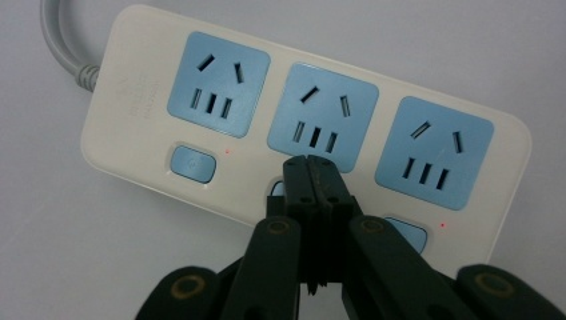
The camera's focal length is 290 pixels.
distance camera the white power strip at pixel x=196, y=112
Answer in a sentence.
Its depth is about 0.112 meters.
